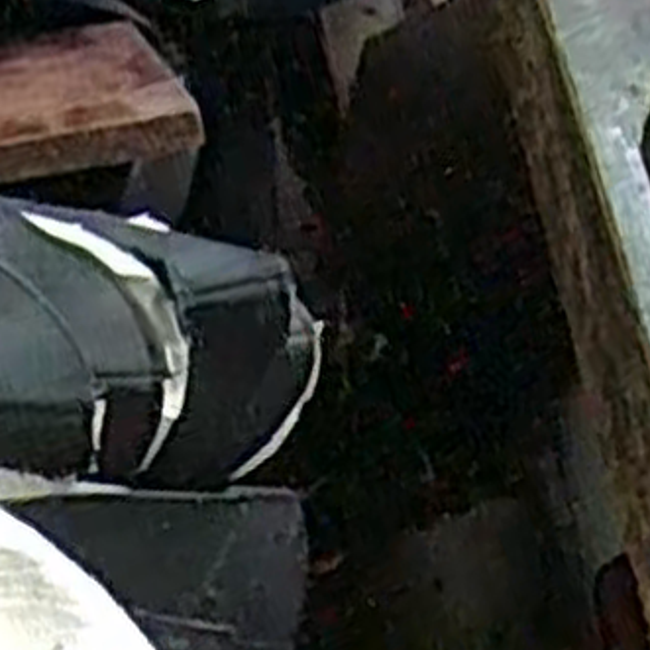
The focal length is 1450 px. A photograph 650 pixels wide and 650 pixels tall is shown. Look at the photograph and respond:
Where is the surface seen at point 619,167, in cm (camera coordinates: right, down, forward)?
(10.7, -5.7, 52.8)

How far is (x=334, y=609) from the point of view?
1.890ft

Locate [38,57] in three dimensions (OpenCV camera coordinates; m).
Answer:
(-0.153, -0.143, 0.819)

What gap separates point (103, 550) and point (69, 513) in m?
0.02

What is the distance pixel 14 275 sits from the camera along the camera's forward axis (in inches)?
21.87

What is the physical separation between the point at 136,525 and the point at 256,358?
0.318 ft

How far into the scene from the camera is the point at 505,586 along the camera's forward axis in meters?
0.57

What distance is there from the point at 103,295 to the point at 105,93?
0.24 meters

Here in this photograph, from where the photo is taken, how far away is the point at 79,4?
929 mm

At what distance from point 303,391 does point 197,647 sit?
0.403 feet

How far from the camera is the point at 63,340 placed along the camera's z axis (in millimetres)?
529

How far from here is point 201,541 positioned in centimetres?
54.1

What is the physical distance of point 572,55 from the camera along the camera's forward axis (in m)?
0.57

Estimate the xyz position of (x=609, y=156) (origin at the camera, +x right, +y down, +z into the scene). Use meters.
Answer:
(0.105, -0.063, 0.537)

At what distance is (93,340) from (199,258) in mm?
64

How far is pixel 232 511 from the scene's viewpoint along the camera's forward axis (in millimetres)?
548

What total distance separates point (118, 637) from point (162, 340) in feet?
0.36

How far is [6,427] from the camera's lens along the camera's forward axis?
51.4 centimetres
